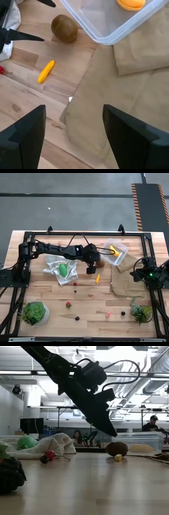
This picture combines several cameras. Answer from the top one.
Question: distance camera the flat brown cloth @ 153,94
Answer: Maybe 29.3 cm.

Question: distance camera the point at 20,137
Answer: Maybe 5.8 cm.

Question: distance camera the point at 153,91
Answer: Maybe 29.4 cm.

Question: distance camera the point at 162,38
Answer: Maybe 30.5 cm.

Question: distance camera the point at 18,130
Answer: Maybe 6.4 cm.

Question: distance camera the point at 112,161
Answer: Maybe 29.7 cm.

